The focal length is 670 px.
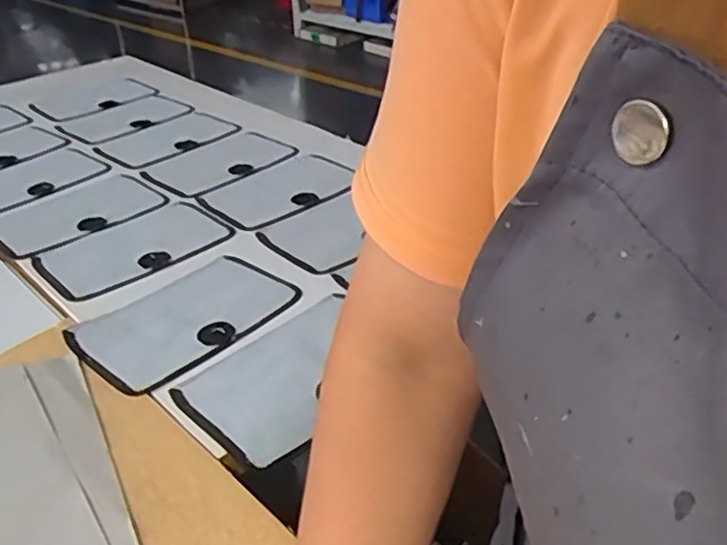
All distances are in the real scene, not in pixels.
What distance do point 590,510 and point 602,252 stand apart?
0.064m

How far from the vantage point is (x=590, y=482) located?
0.165m

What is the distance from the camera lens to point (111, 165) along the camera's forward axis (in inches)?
39.92

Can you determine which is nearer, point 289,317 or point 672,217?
point 672,217

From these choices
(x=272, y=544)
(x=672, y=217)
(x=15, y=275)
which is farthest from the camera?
(x=15, y=275)

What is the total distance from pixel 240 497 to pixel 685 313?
0.419 meters

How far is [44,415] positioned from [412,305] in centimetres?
43.6

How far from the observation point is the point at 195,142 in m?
1.074

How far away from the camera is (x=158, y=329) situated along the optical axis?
687mm

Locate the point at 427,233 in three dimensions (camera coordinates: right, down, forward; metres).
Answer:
(0.024, -0.014, 0.251)

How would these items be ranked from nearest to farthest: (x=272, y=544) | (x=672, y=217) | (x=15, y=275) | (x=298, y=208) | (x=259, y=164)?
(x=672, y=217) < (x=272, y=544) < (x=15, y=275) < (x=298, y=208) < (x=259, y=164)

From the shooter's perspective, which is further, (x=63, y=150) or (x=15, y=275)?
(x=63, y=150)

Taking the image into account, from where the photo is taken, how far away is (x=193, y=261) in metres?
0.796

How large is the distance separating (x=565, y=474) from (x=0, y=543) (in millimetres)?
468

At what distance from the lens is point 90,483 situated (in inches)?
20.77

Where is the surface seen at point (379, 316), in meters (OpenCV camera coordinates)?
(0.007, 0.020, 0.307)

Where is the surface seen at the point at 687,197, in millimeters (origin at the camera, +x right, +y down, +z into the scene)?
(71, -16, 148)

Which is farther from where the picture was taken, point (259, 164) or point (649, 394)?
point (259, 164)

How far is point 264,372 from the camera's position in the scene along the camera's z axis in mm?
633

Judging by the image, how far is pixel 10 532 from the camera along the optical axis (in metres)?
0.490

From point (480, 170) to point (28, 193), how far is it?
34.79 inches

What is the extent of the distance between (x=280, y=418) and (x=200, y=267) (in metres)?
0.278

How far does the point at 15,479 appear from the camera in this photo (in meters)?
0.527
